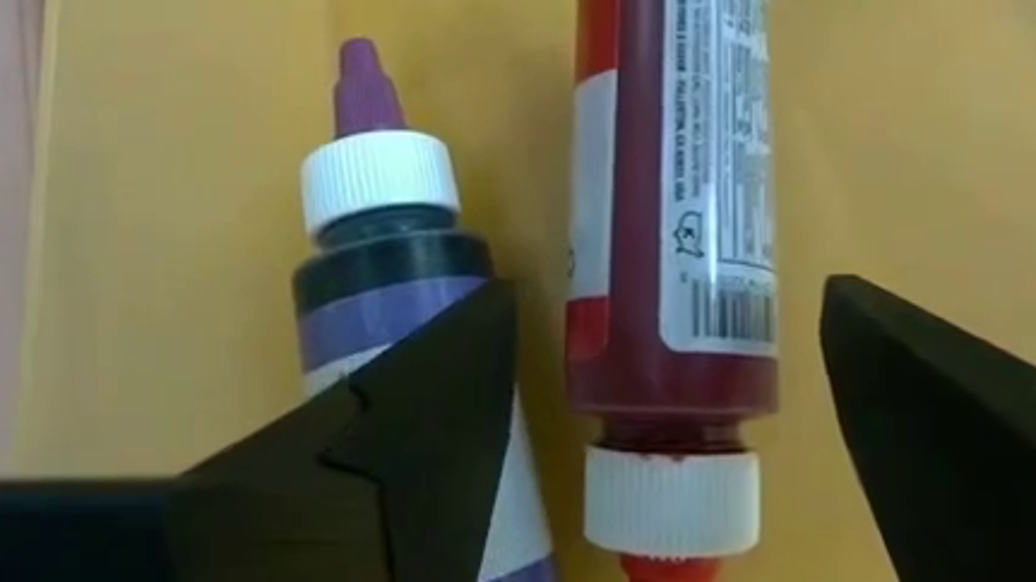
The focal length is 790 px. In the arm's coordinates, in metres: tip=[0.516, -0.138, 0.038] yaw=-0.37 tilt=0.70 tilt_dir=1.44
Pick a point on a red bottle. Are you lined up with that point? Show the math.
Red bottle: pixel (674, 232)
Going straight down, the gripper lands at: (695, 332)
Error right in the picture ≈ -0.004 m
Error up in the picture ≈ 0.015 m
Picture right, in the arm's axes = (cos(yaw), sin(yaw)) = (cos(-0.37), sin(-0.37)) = (0.932, -0.362)
Picture up, in the arm's axes = (-sin(yaw), cos(yaw)) = (0.362, 0.932)
Move = error right × picture right + error up × picture up = -0.004 × (0.932, -0.362) + 0.015 × (0.362, 0.932) = (0.002, 0.015) m
Target = tip + move = (0.516, -0.138) + (0.002, 0.015) = (0.518, -0.123) m
Distance to move = √(0.002² + 0.015²) = 0.015 m
Lined up (within 0.02 m)? 0.015 < 0.02, so yes
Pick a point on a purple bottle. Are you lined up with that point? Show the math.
Purple bottle: pixel (393, 251)
Going straight down, the gripper lands at: (695, 332)
Error right in the picture ≈ -0.051 m
Error up in the picture ≈ 0.015 m
Picture right, in the arm's axes = (cos(yaw), sin(yaw)) = (cos(-0.37), sin(-0.37)) = (0.932, -0.362)
Picture up, in the arm's axes = (-sin(yaw), cos(yaw)) = (0.362, 0.932)
Move = error right × picture right + error up × picture up = -0.051 × (0.932, -0.362) + 0.015 × (0.362, 0.932) = (-0.042, 0.032) m
Target = tip + move = (0.516, -0.138) + (-0.042, 0.032) = (0.474, -0.106) m
Distance to move = √((-0.042)² + 0.032²) = 0.053 m
Lined up (within 0.02 m)? 0.053 ≥ 0.02, so no
